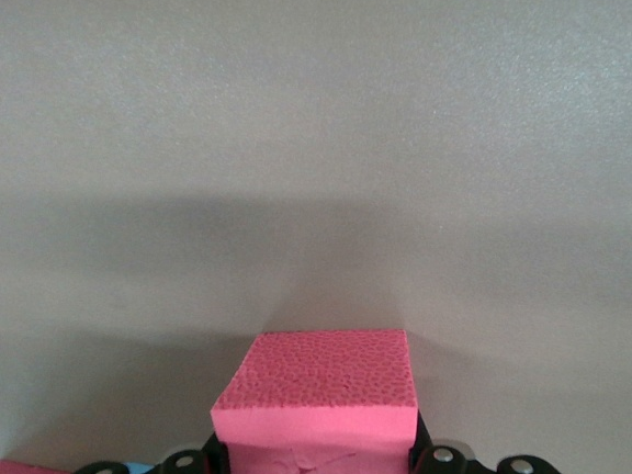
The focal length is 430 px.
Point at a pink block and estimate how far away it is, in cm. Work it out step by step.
Location: (315, 414)
Opposite edges: (215, 426), (415, 426)
Apparent size = 415 - 215 = 200 px
Physical size ≈ 5.4 cm
Distance from the camera = focal length * physical size / apparent size = 430 * 5.4 / 200 = 11.6 cm
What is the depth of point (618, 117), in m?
0.15
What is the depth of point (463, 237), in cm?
16.1
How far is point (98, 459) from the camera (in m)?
0.20
